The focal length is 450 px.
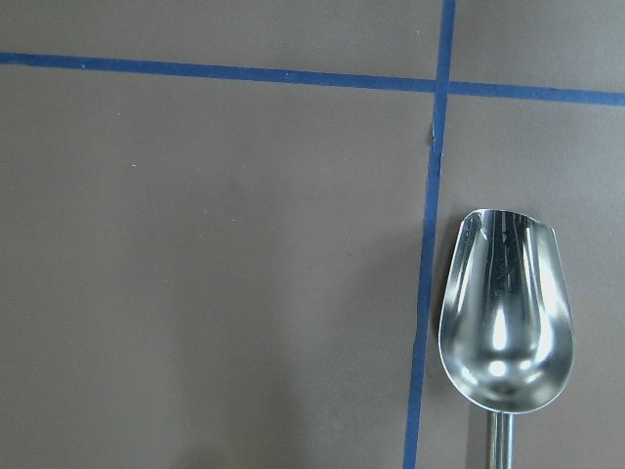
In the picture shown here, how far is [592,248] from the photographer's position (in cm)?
35.8

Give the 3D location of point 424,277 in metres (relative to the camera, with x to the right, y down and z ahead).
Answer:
(0.088, 0.036, 0.361)

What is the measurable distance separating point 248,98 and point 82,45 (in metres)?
0.140

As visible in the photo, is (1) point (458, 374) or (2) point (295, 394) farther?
(2) point (295, 394)

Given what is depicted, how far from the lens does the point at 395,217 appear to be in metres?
0.360

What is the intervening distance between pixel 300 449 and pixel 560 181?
30.0 centimetres

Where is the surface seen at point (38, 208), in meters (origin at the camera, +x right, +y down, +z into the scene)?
(-0.223, -0.020, 0.365)

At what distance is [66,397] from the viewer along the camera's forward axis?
0.371 m

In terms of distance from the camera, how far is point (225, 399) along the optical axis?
14.50 inches

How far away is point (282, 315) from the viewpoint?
365 millimetres

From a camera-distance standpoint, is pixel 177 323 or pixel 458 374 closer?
pixel 458 374

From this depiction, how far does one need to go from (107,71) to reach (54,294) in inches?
7.30

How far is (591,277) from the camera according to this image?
359 mm

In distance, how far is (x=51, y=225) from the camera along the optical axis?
0.366 meters

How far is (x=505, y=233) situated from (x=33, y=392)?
402 millimetres

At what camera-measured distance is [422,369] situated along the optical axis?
14.33 inches

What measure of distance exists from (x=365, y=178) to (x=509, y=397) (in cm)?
19.6

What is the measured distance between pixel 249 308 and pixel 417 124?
199 mm

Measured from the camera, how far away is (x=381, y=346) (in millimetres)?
364

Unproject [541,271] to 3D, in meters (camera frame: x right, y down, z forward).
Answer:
(0.174, 0.029, 0.344)
